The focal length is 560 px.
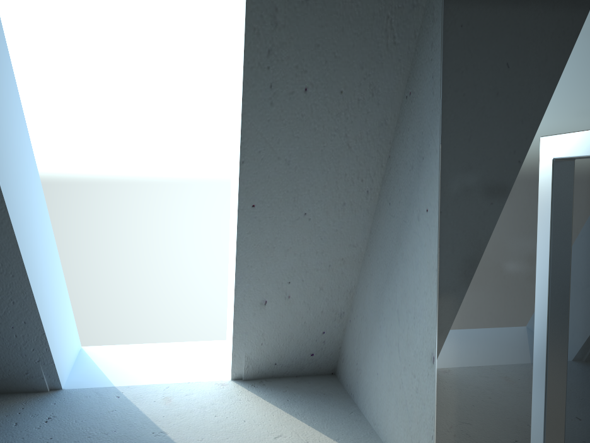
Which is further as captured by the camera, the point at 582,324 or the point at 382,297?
the point at 382,297

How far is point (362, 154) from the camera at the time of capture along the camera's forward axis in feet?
5.39

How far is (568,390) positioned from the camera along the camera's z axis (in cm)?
86

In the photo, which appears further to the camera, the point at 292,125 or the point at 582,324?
the point at 292,125

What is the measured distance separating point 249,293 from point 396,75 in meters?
0.91

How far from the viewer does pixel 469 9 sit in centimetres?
116

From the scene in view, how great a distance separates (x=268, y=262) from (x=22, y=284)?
802mm

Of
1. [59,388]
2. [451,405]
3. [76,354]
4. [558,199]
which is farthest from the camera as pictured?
[76,354]

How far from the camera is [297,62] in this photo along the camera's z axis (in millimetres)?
1428

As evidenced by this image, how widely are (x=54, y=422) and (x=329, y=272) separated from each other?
1.07 meters

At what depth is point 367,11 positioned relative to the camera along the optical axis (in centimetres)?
137

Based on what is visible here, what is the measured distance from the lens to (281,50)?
1.40m

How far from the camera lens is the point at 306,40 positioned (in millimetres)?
1394

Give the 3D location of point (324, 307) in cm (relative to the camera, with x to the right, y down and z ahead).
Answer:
(11, 32, 207)

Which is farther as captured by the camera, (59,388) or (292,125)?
(59,388)

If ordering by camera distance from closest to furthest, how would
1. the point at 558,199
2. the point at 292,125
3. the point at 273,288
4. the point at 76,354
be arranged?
1. the point at 558,199
2. the point at 292,125
3. the point at 273,288
4. the point at 76,354

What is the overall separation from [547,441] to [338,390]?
4.99 feet

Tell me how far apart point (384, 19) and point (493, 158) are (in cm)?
52

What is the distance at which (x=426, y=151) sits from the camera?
1.38 m

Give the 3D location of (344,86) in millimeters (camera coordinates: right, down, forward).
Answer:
(131, -359, 1491)

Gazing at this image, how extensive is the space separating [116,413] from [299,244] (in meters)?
0.89

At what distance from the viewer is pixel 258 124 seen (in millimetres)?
1530

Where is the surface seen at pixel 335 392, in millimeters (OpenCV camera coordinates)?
(155, 661, 2156)
